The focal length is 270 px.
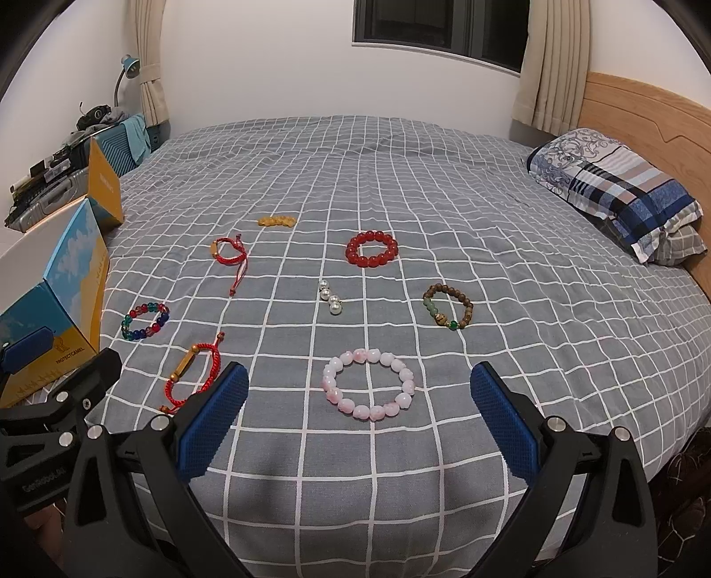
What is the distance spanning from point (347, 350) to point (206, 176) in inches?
27.67

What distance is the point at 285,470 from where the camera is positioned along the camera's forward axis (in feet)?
0.493

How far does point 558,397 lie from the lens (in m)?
0.192

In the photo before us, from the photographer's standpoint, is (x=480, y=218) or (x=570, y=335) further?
(x=480, y=218)

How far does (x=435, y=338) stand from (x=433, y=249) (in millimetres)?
159

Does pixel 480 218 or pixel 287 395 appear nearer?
pixel 287 395

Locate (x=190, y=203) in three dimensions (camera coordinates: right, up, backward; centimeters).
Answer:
(-37.0, 18.4, -48.2)

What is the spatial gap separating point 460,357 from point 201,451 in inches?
9.01

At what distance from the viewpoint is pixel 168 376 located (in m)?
0.196

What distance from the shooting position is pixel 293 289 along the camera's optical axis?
0.296 m

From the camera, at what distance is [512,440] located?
69 mm

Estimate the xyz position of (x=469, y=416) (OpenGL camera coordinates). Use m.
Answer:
(0.084, -0.101, -0.189)

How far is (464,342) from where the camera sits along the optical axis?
0.256 metres

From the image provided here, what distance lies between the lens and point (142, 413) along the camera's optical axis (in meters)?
0.159

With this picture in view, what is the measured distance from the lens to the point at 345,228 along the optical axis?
0.403 metres

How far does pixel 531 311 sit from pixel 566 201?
0.644 metres

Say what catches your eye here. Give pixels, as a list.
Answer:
- wooden headboard (644, 111)
- plaid pillow (622, 187)
- brown bead bracelet (448, 306)
- red bead bracelet (371, 248)
- pink bead bracelet (368, 384)
